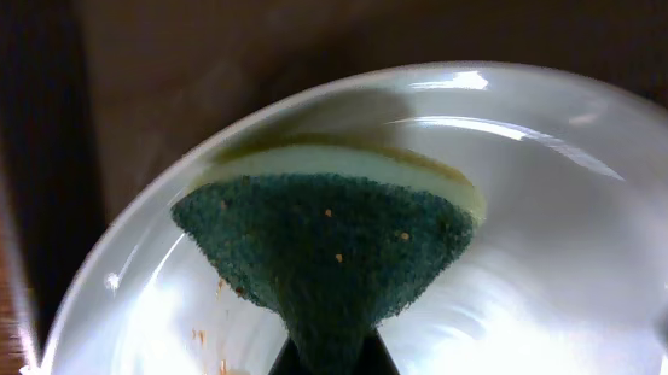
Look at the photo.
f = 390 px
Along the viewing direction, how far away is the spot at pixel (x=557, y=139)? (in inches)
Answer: The depth is 4.2 in.
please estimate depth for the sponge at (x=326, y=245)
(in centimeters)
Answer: Roughly 7.4 cm from the viewpoint.
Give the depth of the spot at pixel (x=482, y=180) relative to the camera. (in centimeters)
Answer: It's about 10.7 cm away.
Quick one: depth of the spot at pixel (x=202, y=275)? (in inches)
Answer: The depth is 4.2 in.
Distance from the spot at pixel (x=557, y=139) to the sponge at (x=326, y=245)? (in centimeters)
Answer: It's about 7.5 cm.
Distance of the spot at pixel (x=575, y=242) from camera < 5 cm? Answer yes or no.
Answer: No.
